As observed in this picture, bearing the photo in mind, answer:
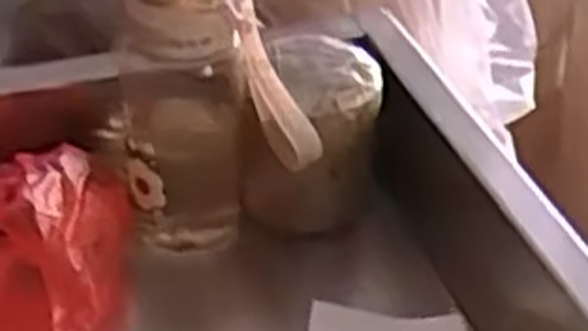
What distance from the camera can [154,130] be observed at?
863mm

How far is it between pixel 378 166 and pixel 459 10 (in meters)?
0.366

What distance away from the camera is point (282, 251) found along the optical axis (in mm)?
846

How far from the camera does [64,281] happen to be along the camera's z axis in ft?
2.435

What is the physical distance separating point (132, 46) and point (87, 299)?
0.578ft

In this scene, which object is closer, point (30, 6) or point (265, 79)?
point (265, 79)

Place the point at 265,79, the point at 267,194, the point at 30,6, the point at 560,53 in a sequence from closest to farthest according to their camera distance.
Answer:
the point at 265,79 → the point at 267,194 → the point at 30,6 → the point at 560,53

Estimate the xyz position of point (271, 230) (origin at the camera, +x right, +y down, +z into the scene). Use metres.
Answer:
(-0.016, 0.046, 0.855)

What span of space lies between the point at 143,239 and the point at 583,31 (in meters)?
0.892

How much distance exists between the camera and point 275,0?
997mm

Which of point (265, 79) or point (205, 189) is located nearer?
point (265, 79)

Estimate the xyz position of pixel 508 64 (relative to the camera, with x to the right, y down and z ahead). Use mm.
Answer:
(213, -100, 1204)

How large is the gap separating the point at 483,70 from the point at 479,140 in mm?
388

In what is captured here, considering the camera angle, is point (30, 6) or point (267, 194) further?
point (30, 6)

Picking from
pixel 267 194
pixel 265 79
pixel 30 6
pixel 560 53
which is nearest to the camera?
pixel 265 79

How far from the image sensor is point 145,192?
812 millimetres

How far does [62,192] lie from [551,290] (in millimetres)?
314

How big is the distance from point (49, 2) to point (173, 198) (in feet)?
0.740

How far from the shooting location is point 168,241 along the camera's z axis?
33.22 inches

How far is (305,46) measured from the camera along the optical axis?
2.751 feet

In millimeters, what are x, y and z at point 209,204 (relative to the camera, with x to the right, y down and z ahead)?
(-62, 28, 866)

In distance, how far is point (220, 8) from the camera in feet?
2.438

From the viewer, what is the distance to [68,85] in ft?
2.751
